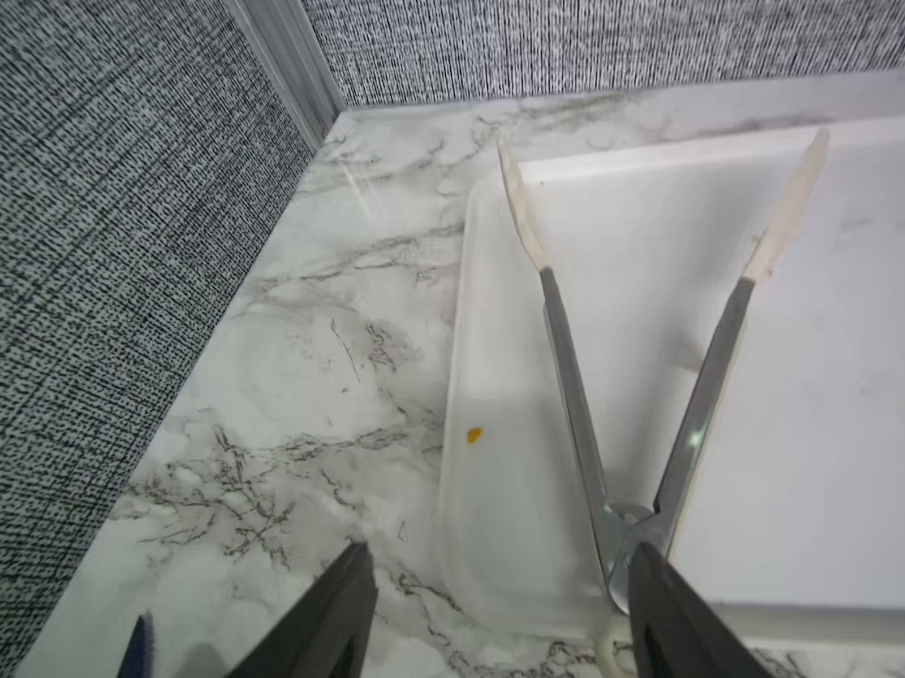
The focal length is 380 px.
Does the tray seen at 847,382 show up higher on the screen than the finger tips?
yes
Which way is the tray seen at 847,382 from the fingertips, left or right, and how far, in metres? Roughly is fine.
right 0.17 m
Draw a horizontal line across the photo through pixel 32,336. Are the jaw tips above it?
no
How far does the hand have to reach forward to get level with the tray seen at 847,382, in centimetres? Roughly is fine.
around 9 cm
